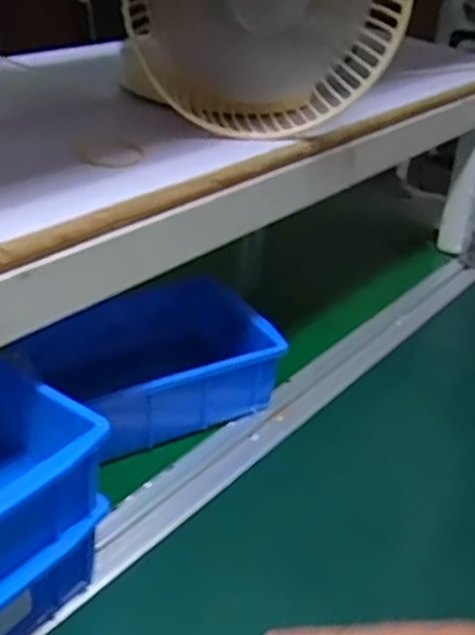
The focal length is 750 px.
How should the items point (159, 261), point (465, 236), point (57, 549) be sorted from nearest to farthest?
point (57, 549) < point (159, 261) < point (465, 236)

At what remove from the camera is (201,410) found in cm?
59.4

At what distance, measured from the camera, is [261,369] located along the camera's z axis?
0.598 m

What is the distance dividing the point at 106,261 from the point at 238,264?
0.377m

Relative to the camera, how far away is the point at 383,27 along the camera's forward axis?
515 mm

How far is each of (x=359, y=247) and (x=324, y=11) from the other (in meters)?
0.464

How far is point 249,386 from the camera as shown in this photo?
0.611m

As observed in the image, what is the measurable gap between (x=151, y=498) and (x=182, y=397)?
7.7cm

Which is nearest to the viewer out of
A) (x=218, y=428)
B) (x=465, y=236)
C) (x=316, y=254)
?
(x=218, y=428)

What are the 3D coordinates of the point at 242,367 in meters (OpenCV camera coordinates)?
(0.004, 0.038, 0.581)

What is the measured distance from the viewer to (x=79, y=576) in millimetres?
461

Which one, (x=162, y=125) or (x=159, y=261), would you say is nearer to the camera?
(x=162, y=125)

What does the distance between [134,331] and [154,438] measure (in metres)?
0.122

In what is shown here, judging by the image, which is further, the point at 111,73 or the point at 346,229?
the point at 346,229

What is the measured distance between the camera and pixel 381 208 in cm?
94.0

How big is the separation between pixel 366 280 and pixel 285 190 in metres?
0.392

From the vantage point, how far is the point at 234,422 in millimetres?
619

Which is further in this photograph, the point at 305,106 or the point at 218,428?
the point at 218,428

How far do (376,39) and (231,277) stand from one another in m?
0.568

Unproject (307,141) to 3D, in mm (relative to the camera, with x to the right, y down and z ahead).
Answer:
(53, -132, 551)

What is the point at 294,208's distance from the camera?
2.126ft

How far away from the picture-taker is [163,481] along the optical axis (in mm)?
567

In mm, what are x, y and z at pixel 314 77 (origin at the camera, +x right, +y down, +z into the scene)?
(61, -189, 576)
